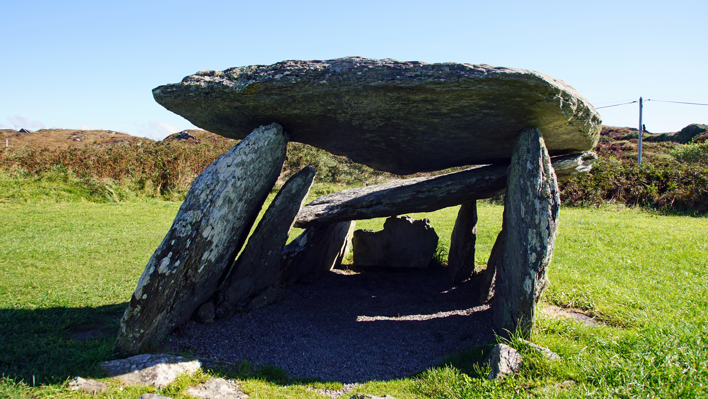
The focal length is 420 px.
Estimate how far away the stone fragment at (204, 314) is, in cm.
516.4
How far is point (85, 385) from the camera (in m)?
3.578
